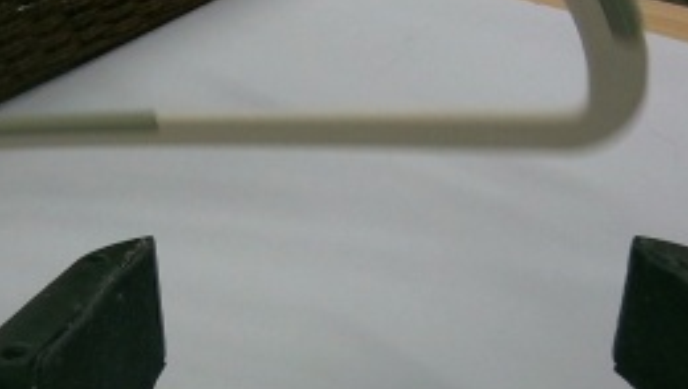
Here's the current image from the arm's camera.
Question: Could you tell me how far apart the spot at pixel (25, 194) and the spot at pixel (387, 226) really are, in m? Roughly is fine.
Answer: About 0.21 m

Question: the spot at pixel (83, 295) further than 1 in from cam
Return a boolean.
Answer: True

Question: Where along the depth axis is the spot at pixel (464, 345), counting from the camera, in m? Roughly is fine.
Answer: About 0.23 m

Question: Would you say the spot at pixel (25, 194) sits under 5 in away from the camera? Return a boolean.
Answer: False

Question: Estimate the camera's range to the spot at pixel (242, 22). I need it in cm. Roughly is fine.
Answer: About 46 cm

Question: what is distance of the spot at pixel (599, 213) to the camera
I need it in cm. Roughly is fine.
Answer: About 28 cm

